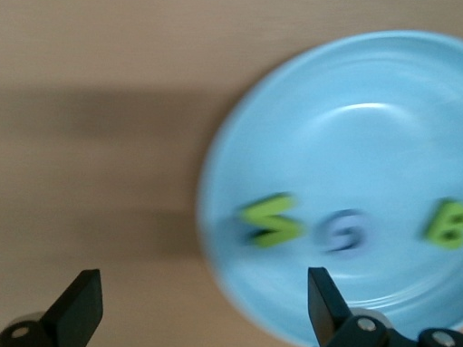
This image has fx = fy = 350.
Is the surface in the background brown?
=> Yes, it is brown.
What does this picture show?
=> A slightly blurry view of a light blue plate holding two green letter-shaped pieces and a bluish-purple one, on a brown wood-like surface, with black gripper fingers at the bottom edge.
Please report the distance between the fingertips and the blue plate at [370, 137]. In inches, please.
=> 4.9 inches.
